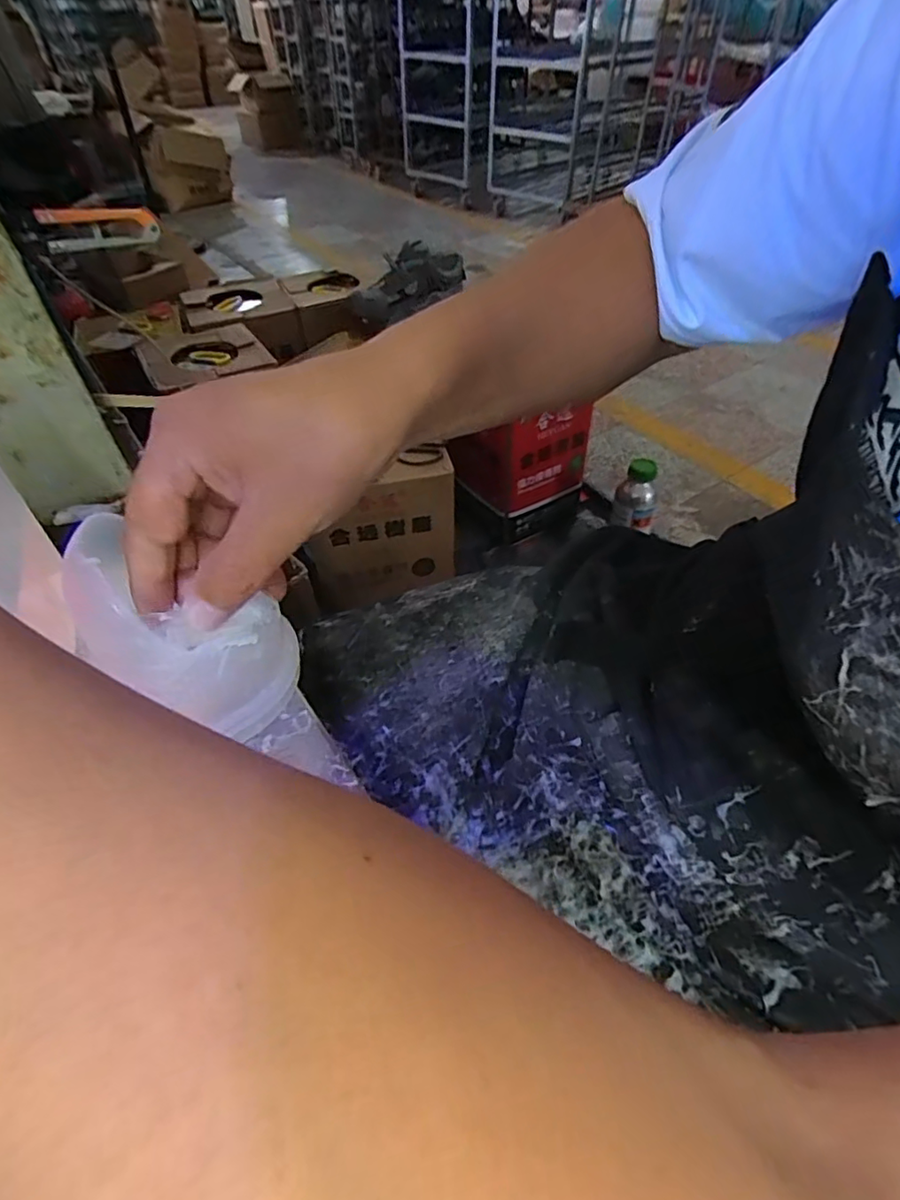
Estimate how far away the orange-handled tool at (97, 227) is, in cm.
36.4
